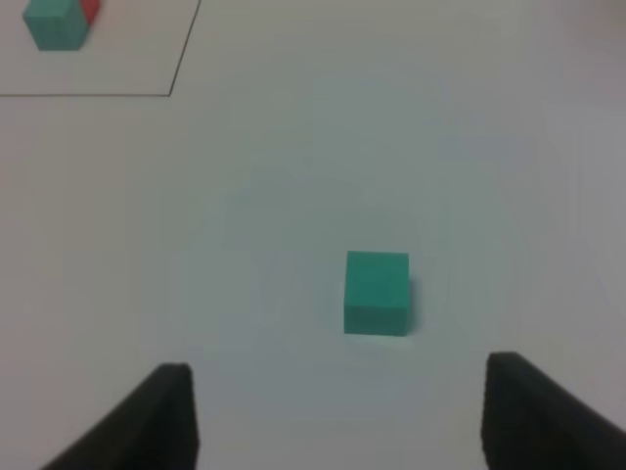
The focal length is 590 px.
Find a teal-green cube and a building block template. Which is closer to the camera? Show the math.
Teal-green cube: at (377, 295), depth ≈ 36.8 cm
Building block template: at (59, 22), depth ≈ 56.0 cm
Compare the depths: 36.8 < 56.0
Closer: teal-green cube
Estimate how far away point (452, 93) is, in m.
0.530
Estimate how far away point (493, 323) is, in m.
0.392
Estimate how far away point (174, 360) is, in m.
0.384
